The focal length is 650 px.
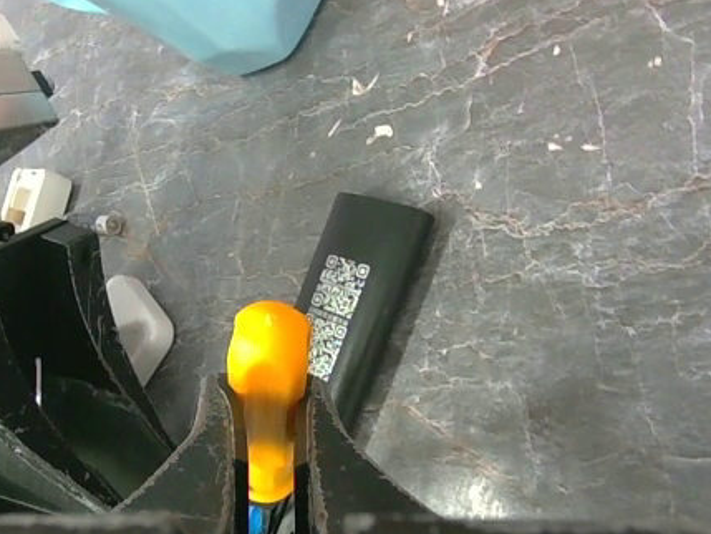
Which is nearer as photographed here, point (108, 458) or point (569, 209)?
point (569, 209)

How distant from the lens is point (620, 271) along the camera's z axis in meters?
0.187

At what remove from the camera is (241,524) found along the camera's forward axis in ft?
0.329

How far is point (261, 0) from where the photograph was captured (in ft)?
0.811

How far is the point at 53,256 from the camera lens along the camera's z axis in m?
0.209

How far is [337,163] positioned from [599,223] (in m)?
0.101

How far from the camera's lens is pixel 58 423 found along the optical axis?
0.221 m

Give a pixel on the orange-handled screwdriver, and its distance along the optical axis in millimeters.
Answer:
(267, 364), 114 millimeters

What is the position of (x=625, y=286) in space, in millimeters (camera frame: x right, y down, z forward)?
(73, 6, 185)

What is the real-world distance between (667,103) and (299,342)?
13.7cm

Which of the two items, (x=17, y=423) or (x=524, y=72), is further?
(x=524, y=72)

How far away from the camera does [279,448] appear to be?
13.6cm

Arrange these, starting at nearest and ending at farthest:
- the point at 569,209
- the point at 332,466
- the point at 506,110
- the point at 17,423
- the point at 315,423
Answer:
1. the point at 332,466
2. the point at 315,423
3. the point at 17,423
4. the point at 569,209
5. the point at 506,110

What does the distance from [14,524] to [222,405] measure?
0.094 meters

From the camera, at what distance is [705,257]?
17.7 centimetres

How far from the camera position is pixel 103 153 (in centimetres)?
34.6

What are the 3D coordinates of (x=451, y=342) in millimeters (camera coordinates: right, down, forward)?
(30, 24, 207)

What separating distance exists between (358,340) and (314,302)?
2.3 centimetres
